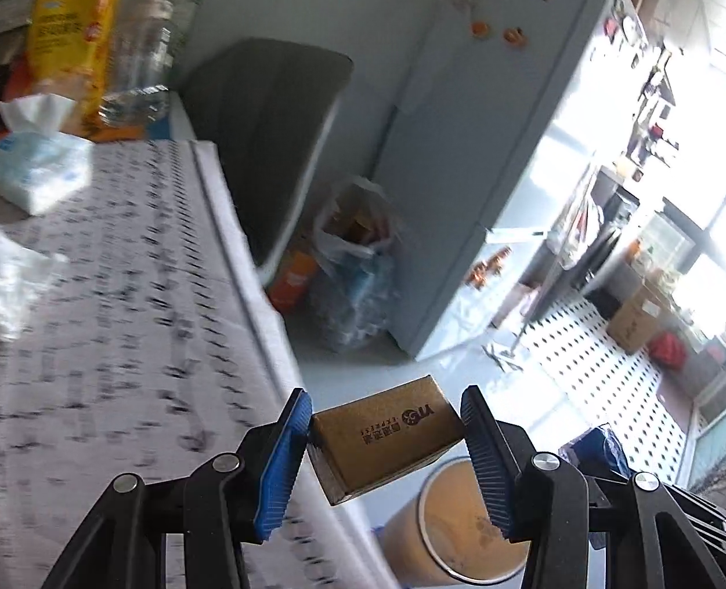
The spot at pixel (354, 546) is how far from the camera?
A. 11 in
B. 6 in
B. 6 in
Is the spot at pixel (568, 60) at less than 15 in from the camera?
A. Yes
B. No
B. No
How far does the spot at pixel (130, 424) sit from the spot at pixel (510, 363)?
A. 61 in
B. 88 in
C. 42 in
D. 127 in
A. 61 in
